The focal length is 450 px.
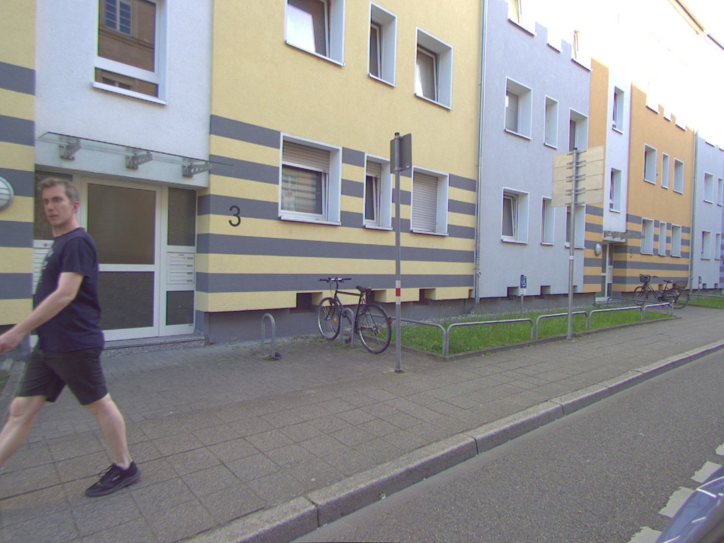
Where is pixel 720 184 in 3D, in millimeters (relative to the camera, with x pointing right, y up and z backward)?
(18081, 4218, -23190)

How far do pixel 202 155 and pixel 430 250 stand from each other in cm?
528

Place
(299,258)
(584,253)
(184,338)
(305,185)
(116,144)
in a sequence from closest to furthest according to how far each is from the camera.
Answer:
(116,144)
(184,338)
(299,258)
(305,185)
(584,253)

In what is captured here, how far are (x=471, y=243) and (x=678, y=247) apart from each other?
50.1 ft

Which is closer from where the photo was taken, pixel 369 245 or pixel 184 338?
pixel 184 338

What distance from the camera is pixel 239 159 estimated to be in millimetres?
6702

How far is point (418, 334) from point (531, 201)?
6.91m

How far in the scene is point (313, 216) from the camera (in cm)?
810

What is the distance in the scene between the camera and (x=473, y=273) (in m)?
10.9

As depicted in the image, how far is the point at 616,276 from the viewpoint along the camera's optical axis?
1715 cm

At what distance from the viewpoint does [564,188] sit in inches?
349

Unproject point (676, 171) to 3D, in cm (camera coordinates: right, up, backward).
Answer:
(1346, 413, -1961)

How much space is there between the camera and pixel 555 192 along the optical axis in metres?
9.01

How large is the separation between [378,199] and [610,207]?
10614mm

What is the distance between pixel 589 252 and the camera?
1477 cm

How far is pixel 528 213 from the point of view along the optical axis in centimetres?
1254

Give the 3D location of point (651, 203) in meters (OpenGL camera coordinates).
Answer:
(11.37, 2.58, -17.97)

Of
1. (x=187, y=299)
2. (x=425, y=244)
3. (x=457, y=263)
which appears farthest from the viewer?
(x=457, y=263)

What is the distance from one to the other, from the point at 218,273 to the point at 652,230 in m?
18.4

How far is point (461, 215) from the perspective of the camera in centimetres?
1061

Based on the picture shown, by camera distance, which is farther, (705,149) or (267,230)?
(705,149)

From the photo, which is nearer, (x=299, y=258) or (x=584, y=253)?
(x=299, y=258)

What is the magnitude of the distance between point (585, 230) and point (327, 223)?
10326mm
